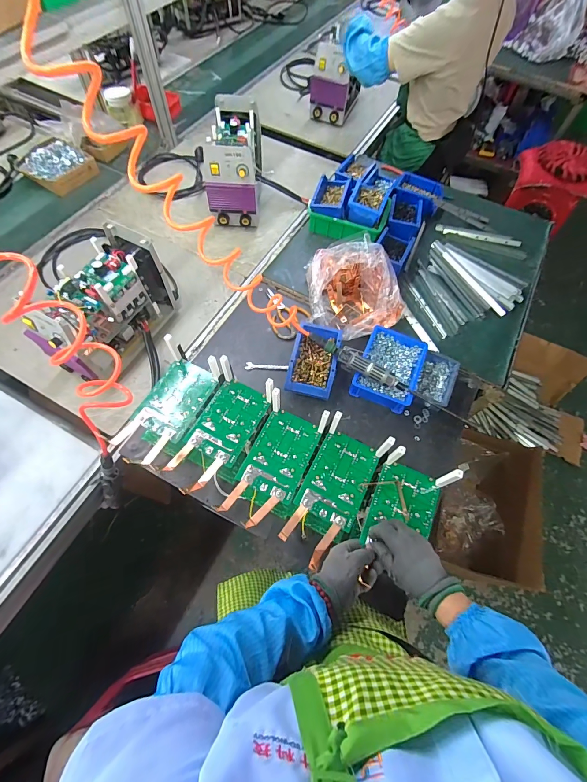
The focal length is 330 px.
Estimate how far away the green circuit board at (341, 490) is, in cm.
62.7
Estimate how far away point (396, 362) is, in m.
0.819
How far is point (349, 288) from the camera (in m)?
0.827
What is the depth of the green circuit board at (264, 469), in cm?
63.6
